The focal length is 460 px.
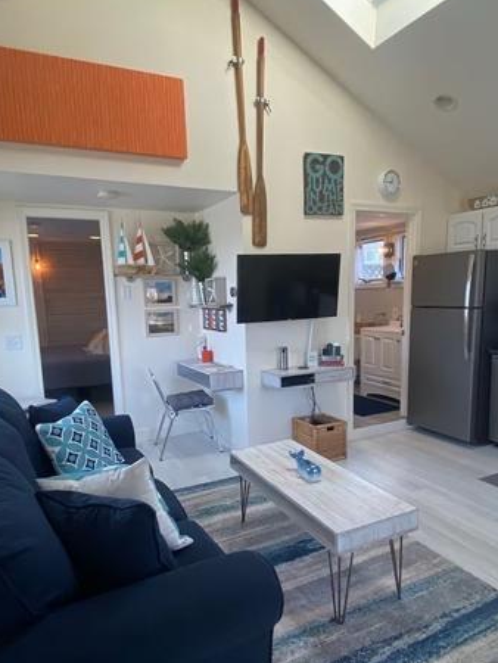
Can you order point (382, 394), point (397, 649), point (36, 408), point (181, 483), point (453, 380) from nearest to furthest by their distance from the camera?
point (397, 649) → point (36, 408) → point (181, 483) → point (453, 380) → point (382, 394)

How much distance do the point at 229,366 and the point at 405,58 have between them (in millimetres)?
2687

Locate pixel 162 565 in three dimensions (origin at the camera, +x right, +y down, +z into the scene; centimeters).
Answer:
(-25, 70, 133)

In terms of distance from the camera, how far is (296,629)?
1.96 metres

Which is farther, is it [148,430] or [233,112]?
[148,430]

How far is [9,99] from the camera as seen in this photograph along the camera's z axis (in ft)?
9.48

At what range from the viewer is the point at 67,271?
20.4ft

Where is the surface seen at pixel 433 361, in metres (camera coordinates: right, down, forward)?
(1.74, 0.30, 4.35)

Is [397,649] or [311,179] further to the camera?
[311,179]

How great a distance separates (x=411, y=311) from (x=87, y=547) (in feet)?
13.0

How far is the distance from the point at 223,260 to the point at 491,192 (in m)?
2.68

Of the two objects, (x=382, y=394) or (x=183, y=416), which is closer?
(x=183, y=416)

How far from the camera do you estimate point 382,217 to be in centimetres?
483

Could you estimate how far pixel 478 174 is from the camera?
173 inches

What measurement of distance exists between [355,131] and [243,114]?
1104 mm

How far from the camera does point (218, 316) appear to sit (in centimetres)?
416

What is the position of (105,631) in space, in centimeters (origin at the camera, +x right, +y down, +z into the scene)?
(-35, 74, 109)

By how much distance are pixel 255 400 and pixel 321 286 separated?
44.3 inches

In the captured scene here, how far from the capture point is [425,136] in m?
4.21

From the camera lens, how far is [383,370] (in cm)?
596

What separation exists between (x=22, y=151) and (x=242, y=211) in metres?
1.57

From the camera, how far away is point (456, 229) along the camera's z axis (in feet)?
15.1

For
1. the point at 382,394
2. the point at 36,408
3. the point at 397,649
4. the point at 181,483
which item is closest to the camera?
the point at 397,649
